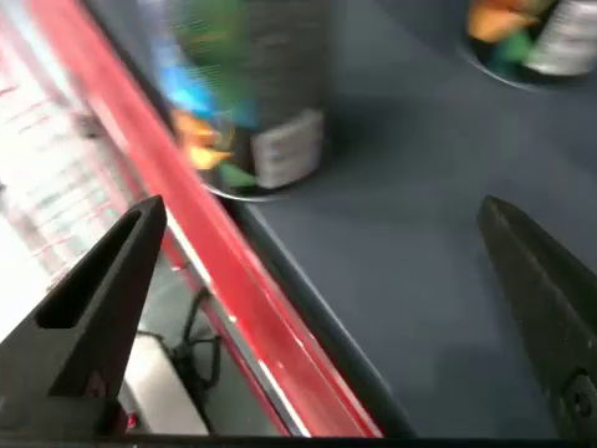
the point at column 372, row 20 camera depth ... 240 millimeters.
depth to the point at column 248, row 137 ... 143 millimeters.
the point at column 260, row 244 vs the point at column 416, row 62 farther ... The point at column 416, row 62.
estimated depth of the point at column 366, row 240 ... 175 millimeters.
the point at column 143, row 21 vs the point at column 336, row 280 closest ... The point at column 336, row 280.
